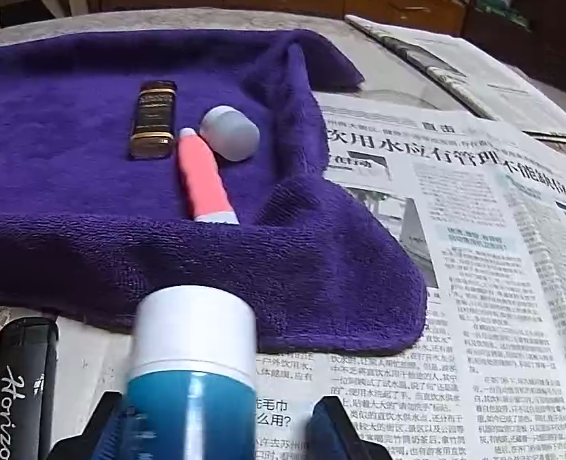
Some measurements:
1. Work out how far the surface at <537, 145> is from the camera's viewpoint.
29.1 cm.
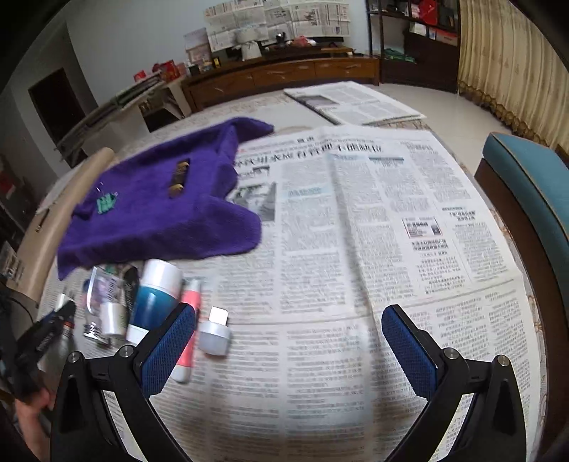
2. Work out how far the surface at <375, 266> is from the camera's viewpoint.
16.3 cm.
